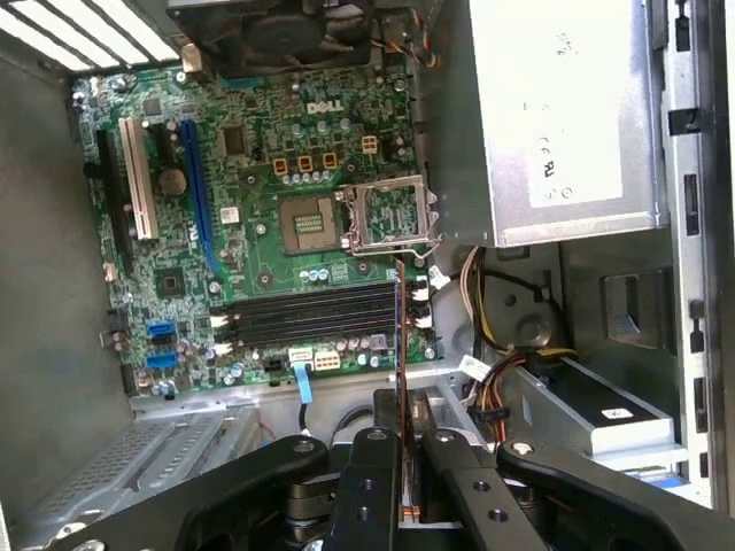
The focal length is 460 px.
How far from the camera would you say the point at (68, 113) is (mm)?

roughly 325 mm

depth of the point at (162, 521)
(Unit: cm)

roughly 8.0 cm

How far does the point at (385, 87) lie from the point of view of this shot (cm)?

roughly 33.5 cm

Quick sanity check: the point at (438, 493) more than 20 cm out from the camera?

nope

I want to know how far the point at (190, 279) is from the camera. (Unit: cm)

roughly 34.4 cm

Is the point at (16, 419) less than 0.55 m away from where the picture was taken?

yep

